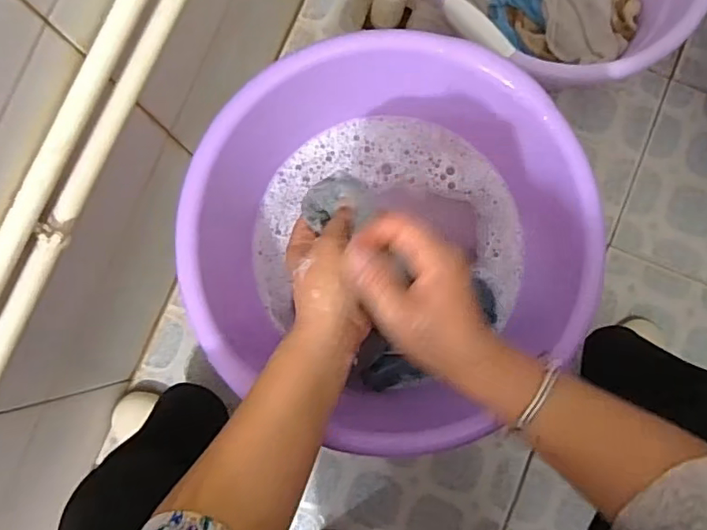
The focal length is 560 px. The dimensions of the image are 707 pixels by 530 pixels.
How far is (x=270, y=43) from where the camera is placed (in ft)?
2.77

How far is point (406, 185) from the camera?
0.60m

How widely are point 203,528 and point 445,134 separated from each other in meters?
0.44

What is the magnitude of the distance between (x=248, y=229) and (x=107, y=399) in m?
0.39

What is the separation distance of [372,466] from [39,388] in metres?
0.47

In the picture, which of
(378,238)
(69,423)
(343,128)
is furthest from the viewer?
(69,423)

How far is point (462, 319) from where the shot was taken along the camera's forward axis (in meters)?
0.36

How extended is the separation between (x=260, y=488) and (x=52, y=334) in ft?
1.16

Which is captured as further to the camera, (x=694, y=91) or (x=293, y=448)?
(x=694, y=91)

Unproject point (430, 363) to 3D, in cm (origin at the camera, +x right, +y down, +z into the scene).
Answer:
(4.9, 6.3, 35.6)

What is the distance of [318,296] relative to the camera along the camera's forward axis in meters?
0.40

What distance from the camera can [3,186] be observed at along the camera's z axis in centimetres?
44.3

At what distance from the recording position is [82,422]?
2.469 ft

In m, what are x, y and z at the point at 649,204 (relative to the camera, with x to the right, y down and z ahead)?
(0.472, -0.096, 0.873)

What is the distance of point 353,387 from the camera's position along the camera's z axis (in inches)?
22.18

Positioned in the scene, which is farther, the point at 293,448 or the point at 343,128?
the point at 343,128

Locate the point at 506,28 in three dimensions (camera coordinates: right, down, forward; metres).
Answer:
(0.238, -0.365, 0.861)

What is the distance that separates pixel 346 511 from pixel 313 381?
52.6cm

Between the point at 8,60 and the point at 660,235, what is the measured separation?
850 mm

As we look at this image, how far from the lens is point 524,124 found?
513mm

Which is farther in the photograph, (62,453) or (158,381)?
(158,381)

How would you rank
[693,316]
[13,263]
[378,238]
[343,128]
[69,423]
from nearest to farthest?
1. [378,238]
2. [13,263]
3. [343,128]
4. [69,423]
5. [693,316]

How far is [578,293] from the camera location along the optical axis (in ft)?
1.59
